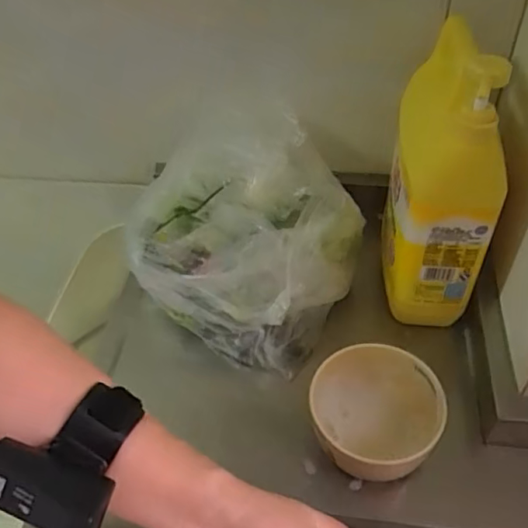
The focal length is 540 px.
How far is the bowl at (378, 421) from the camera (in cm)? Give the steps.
Opposite edges: (309, 408), (448, 408)
Actual size: about 12.1 cm
Size in pixels = 448 - 309 = 139 px
Depth = focal length * actual size / size in pixels = 540 * 12.1 / 139 = 47.0 cm
